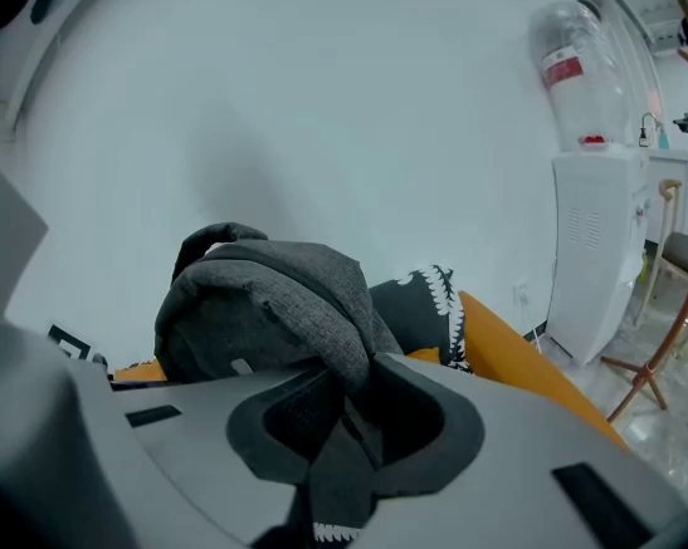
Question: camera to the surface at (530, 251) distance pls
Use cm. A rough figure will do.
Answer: 49 cm

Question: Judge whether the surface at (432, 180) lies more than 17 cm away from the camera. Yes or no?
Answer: yes

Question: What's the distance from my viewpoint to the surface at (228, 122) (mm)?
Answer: 352 mm

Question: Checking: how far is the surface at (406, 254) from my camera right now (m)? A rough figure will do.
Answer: 0.49 m

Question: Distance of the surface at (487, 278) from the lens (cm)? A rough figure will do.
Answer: 52 cm

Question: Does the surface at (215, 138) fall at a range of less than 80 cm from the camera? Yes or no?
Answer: yes

